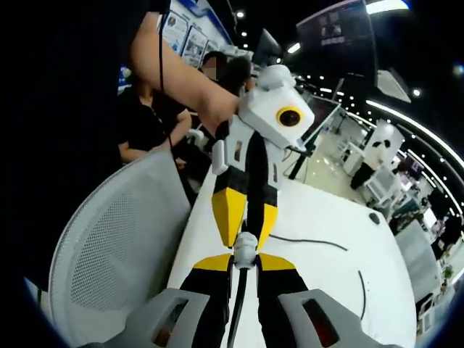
Find the true width of the gland at pixel (246, 249).
1: 1.8 cm 2: 0.8 cm
Answer: 1
How far away from the viewer does the gland at pixel (246, 249) sit?
1: 11.3 cm 2: 17.0 cm
Answer: 1
